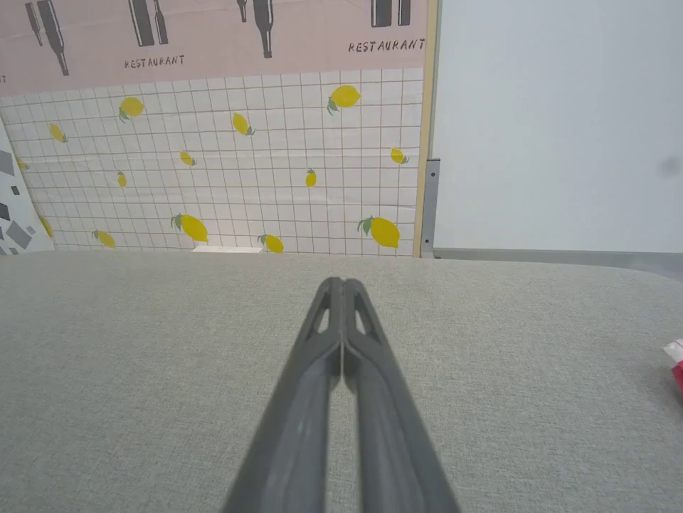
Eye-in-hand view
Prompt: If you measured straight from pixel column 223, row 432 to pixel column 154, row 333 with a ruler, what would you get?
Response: 0.151 m

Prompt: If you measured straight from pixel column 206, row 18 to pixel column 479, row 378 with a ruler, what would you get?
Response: 0.981 m

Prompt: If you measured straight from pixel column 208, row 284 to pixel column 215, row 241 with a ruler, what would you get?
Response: 0.722 m

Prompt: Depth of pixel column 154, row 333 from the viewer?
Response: 0.341 m

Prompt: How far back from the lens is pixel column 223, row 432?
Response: 0.241 m

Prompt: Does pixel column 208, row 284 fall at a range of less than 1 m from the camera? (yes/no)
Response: yes

